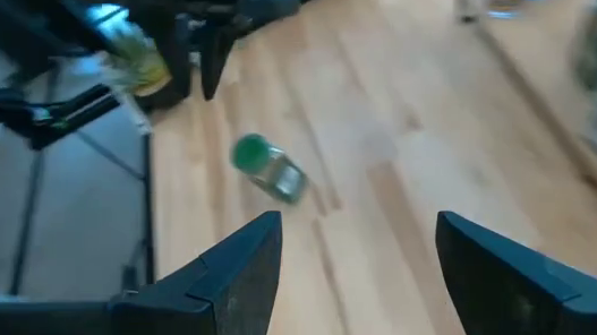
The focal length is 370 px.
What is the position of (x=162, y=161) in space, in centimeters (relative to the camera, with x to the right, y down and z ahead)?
(-21.9, -1.0, 61.2)

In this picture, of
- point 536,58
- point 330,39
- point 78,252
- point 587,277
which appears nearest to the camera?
point 587,277

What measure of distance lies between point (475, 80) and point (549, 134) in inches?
4.33

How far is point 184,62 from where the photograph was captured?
34.0 centimetres

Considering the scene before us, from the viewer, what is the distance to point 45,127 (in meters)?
0.76

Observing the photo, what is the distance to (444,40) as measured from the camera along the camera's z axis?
19.15 inches

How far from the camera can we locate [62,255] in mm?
1667

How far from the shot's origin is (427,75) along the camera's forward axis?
47.3cm

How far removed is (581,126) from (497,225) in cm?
12.2

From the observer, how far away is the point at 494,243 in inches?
3.09

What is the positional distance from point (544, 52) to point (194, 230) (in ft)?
1.58

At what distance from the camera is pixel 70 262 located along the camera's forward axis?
5.347 ft

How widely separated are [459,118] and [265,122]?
10.79 inches

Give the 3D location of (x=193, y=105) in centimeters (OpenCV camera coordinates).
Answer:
(-18.0, -10.7, 64.5)

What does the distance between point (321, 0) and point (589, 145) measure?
474 mm

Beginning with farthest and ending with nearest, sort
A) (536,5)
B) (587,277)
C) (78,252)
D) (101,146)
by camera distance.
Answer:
(78,252), (101,146), (536,5), (587,277)

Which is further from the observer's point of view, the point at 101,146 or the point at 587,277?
the point at 101,146

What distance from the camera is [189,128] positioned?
2.036 ft

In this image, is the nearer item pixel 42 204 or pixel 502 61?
pixel 502 61

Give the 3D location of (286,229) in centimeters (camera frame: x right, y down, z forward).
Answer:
(-1.4, 7.7, 46.2)

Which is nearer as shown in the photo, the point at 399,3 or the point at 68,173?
the point at 399,3

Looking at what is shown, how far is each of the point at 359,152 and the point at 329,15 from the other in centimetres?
27.3

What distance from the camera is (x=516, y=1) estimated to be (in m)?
0.40
